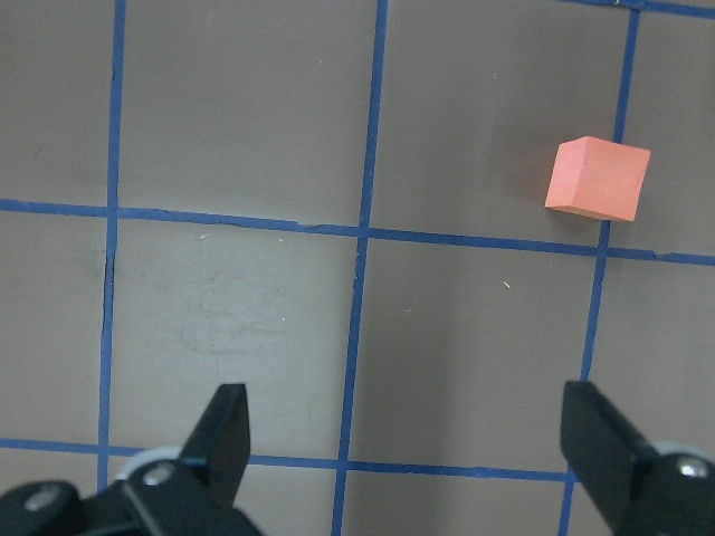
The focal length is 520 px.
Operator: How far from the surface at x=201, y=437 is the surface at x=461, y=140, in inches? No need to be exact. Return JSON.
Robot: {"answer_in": 17}
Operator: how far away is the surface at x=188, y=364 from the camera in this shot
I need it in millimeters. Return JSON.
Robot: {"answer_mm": 513}
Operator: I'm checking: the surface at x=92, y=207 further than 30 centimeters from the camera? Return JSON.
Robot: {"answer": true}
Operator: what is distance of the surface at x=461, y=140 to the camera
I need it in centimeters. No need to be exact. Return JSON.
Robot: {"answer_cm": 50}
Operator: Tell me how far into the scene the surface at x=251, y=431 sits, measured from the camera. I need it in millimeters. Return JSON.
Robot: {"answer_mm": 524}
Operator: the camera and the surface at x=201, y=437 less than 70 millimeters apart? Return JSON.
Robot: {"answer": false}
